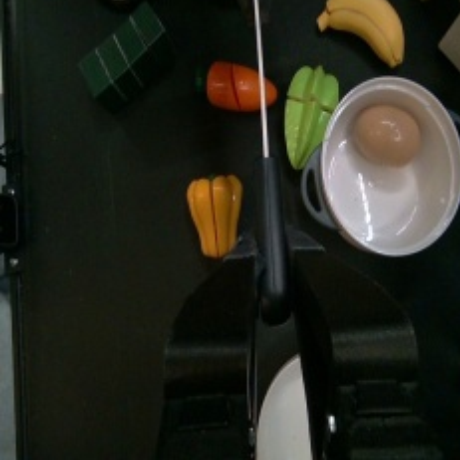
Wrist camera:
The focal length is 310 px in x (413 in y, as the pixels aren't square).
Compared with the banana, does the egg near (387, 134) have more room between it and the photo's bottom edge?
no
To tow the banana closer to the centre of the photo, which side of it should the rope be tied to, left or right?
left
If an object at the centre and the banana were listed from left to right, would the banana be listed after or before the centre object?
after
